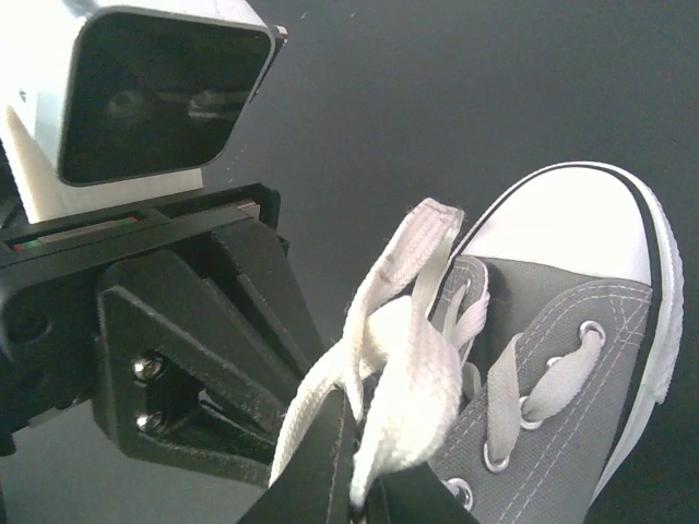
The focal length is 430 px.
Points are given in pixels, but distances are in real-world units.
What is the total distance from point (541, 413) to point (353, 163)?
219mm

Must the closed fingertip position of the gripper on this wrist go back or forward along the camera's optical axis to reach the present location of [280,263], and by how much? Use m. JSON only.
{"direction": "forward", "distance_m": 0.030}

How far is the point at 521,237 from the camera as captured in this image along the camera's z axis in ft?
0.535

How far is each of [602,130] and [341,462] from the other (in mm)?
220

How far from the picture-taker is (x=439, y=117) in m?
0.279

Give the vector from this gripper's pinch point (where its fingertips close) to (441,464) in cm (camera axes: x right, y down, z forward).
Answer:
(2.5, 2.5, 2.7)

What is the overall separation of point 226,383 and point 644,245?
0.449ft

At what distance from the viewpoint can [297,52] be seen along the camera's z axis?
17.12 inches

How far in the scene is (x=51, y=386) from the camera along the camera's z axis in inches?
4.38

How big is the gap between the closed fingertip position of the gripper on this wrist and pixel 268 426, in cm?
2.3

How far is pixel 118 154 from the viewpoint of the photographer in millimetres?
92

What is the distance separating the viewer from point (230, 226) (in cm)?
12.5

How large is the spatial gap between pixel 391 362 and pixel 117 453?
0.951ft

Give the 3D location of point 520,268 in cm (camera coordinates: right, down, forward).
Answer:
(6.4, 0.2, 15.5)

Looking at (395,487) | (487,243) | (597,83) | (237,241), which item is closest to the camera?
(395,487)

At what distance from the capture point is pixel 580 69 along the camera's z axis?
238 millimetres

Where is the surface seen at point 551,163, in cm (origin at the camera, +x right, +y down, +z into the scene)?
(10.6, -5.2, 21.9)

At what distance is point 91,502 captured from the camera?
0.280 meters

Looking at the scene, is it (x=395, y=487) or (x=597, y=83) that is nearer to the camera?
(x=395, y=487)

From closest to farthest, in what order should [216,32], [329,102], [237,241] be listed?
[216,32] < [237,241] < [329,102]

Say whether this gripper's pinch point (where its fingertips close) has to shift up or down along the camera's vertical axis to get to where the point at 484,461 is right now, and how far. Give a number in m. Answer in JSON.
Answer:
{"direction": "down", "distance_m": 0.024}

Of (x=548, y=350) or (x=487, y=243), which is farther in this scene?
(x=487, y=243)

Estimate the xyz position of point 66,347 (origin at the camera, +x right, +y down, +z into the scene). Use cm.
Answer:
(-7.0, 2.1, 10.6)

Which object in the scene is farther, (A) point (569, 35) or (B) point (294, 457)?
(A) point (569, 35)

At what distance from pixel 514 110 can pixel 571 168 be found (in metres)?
0.099

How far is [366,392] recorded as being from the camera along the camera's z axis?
81 millimetres

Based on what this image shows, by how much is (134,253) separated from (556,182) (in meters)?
0.150
